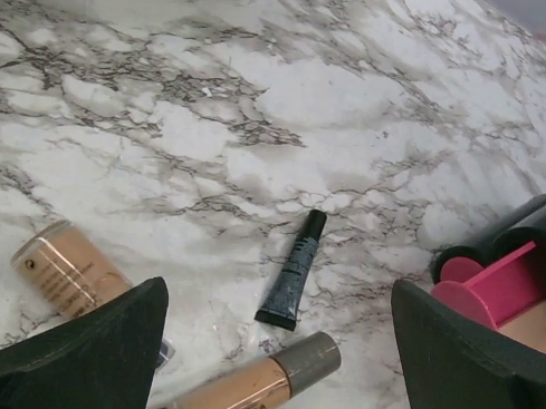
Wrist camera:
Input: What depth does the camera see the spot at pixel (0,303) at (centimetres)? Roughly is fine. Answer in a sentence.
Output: The camera is separated from the spot at pixel (0,303) by 24 cm.
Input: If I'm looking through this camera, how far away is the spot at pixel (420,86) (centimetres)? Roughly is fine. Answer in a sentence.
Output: Along the camera's viewing axis, the spot at pixel (420,86) is 49 cm out.
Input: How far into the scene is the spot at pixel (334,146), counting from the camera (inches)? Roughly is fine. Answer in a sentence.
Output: The spot at pixel (334,146) sits 16 in from the camera.
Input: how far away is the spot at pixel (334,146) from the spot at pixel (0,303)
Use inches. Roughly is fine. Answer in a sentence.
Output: The distance of the spot at pixel (0,303) from the spot at pixel (334,146) is about 11 in.
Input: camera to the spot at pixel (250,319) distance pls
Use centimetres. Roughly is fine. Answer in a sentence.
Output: The distance between the lens and the spot at pixel (250,319) is 30 cm.
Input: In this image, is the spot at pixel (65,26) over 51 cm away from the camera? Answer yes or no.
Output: No
